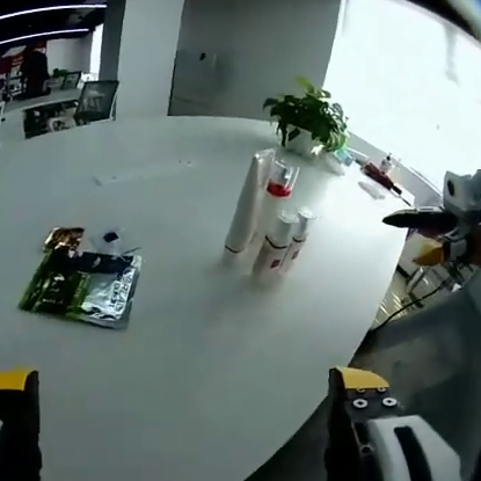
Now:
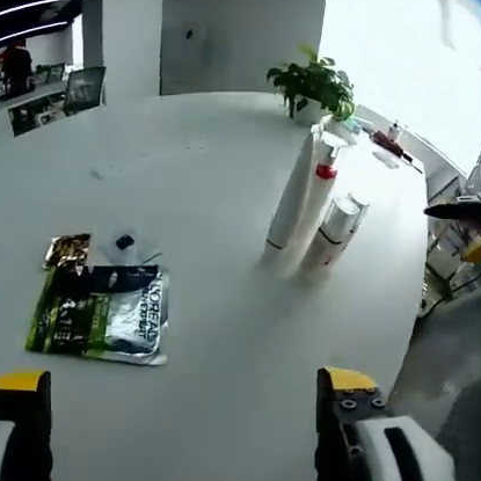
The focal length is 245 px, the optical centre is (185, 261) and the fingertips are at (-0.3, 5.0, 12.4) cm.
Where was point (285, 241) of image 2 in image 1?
[239, 246]
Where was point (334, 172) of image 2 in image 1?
[288, 191]
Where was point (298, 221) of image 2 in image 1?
[251, 230]
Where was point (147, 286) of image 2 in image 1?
[122, 271]
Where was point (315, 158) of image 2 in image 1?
[265, 176]
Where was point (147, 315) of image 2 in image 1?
[118, 291]
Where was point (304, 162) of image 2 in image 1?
[252, 179]
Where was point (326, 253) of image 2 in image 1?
[271, 256]
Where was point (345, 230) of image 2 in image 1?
[288, 237]
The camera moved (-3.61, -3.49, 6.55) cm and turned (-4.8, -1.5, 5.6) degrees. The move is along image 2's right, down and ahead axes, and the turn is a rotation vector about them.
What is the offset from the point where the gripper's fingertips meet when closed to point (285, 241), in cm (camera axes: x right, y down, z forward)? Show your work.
Same point in image 1: (239, 246)
Lens distortion: too large to triangulate
Estimated depth ≈ 27.6 cm
Right of the camera ≈ 12.1 cm
Down from the camera ≈ -2.4 cm
From the fingertips = (right, down, depth) − fingertips = (12.1, -2.4, 27.6) − (-0.3, 5.0, 12.4) = (12.4, -7.4, 15.2) cm
Would closing now pinch that exact spot? no
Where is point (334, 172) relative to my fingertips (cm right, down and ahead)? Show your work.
Same point in image 1: (288, 191)
Lens distortion: too large to triangulate
Estimated depth ≈ 24.0 cm
Right of the camera ≈ 17.9 cm
Down from the camera ≈ -10.8 cm
From the fingertips = (right, down, depth) − fingertips = (17.9, -10.8, 24.0) − (-0.3, 5.0, 12.4) = (18.2, -15.8, 11.6) cm
Would closing now pinch that exact spot? no
